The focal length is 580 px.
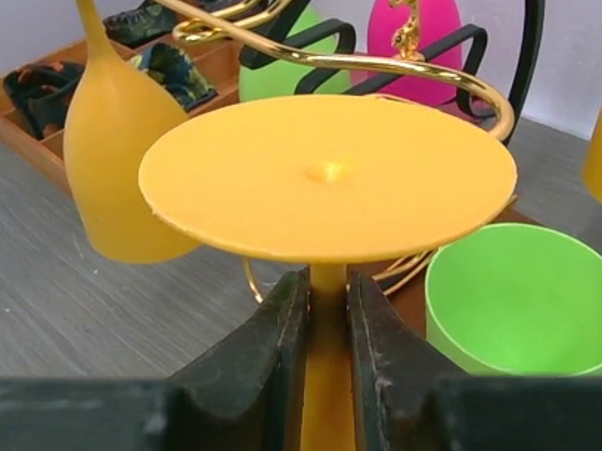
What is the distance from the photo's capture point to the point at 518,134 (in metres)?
0.582

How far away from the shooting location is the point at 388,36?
44.8cm

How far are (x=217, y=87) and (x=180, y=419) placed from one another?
2.257ft

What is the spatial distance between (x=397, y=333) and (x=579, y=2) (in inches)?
21.25

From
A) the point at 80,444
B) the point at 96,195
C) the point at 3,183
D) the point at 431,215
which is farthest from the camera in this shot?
the point at 3,183

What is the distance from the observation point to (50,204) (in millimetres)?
583

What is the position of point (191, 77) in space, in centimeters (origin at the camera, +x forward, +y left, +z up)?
(61.8, 11.5, 15.7)

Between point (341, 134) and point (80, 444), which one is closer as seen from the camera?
point (80, 444)

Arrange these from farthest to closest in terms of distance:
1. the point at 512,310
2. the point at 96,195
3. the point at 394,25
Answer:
the point at 394,25
the point at 96,195
the point at 512,310

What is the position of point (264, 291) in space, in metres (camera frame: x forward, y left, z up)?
(0.470, 0.028, -0.053)

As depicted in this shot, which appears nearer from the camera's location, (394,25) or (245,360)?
(245,360)

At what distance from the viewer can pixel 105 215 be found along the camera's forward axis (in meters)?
0.335

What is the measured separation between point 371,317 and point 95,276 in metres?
0.435

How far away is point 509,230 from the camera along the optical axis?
0.267m

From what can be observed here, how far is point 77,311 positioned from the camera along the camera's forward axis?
477 millimetres

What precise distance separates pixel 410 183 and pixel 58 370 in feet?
1.306

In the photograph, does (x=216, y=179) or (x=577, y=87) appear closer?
(x=216, y=179)

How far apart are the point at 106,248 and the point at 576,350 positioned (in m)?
0.266

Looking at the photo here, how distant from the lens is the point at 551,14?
549 millimetres

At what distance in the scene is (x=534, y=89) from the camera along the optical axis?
607 mm

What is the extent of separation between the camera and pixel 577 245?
0.260 meters

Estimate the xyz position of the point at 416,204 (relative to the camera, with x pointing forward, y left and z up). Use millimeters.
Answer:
(105, -21, 4)

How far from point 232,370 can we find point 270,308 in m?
0.032
